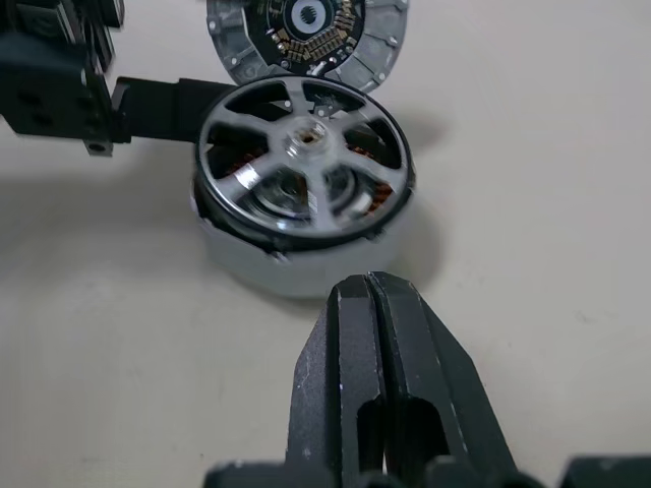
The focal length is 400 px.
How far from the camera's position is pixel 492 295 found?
17.4 cm

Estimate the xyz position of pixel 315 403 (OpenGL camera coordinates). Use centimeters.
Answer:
(-0.1, -2.5, -6.2)

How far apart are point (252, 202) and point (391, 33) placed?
11.4 cm

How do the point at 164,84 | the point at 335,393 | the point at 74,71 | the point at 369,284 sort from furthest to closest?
the point at 164,84
the point at 74,71
the point at 369,284
the point at 335,393

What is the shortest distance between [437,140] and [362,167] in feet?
0.352

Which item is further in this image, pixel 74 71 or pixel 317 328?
pixel 74 71

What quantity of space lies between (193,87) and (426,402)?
0.490ft

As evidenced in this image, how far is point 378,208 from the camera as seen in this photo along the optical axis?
13.9cm

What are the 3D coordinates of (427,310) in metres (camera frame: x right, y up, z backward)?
(0.021, -0.013, -0.078)

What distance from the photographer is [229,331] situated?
0.509 ft

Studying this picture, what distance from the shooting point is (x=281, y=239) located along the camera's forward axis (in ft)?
0.430

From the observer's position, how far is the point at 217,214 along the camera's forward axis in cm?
13.5

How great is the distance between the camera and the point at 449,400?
61 millimetres

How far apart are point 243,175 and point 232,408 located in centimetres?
8.1

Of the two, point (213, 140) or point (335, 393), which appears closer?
point (335, 393)

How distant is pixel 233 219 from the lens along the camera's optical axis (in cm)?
13.1

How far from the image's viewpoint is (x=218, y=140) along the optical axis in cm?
14.6

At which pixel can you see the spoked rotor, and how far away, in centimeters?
[302, 181], 14.4 centimeters
